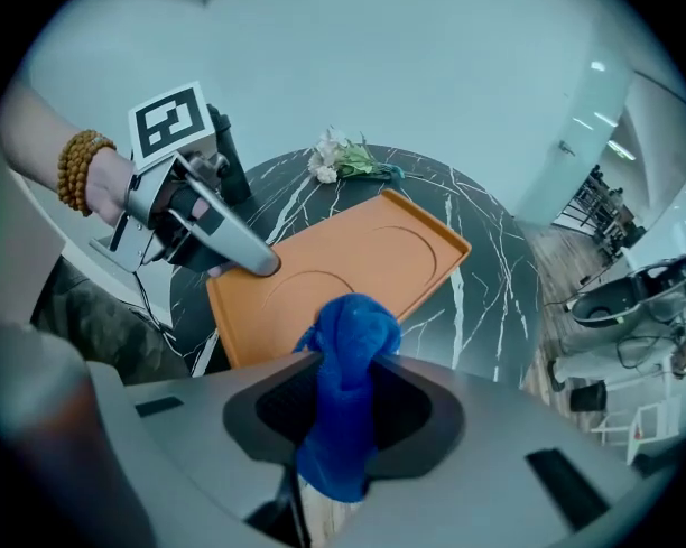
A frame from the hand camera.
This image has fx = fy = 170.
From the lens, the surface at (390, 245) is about 0.171 m away.
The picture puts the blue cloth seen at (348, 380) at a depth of 0.089 m.
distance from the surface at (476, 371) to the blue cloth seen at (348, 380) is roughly 0.189 m
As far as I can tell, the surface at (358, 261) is 0.162 m from the camera.
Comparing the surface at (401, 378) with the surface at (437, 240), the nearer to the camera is the surface at (401, 378).
